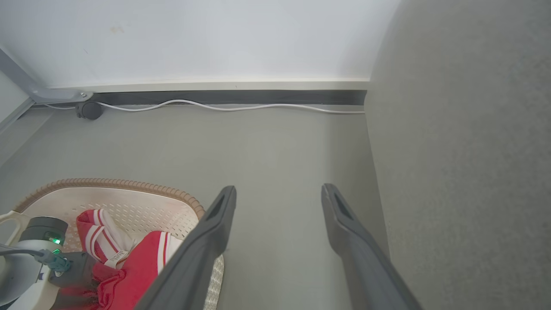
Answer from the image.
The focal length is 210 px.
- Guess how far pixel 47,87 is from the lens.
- 25.2 inches.
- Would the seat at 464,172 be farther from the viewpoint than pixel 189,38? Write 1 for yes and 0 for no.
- 0
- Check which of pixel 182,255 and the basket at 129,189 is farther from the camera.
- The basket at 129,189.
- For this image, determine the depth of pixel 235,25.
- 17.9 inches.
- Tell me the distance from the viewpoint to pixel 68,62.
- 22.4 inches.
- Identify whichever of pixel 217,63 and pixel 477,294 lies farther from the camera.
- Pixel 217,63.
